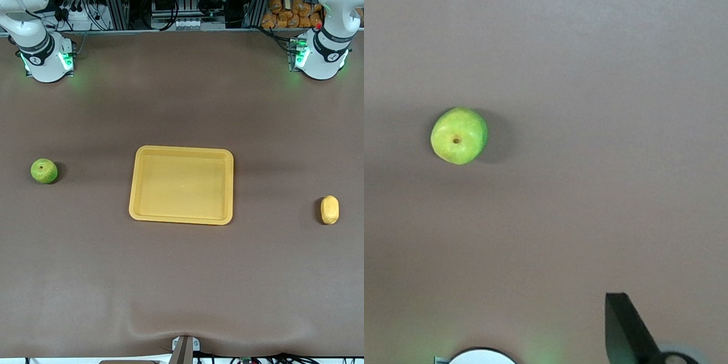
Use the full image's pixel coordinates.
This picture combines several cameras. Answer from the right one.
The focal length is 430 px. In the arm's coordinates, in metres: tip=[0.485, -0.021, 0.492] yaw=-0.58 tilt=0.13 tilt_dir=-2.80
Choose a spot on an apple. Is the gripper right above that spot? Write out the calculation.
Apple: at (458, 137)
Where the gripper would land: (522, 113)
Offset right in the picture ≈ -0.087 m
Offset up in the picture ≈ -0.024 m
Picture right, in the arm's axes = (cos(yaw), sin(yaw)) = (cos(-0.58), sin(-0.58)) = (0.836, -0.548)
Picture up, in the arm's axes = (-sin(yaw), cos(yaw)) = (0.548, 0.836)
Move = offset right × picture right + offset up × picture up = -0.087 × (0.836, -0.548) + (-0.024) × (0.548, 0.836) = (-0.086, 0.028) m
Goal = tip + move = (0.485, -0.021) + (-0.086, 0.028) = (0.399, 0.007) m
Length of the move = √((-0.086)² + 0.028²) = 0.090 m
Lined up (within 0.02 m)? 0.090 ≥ 0.02, so no
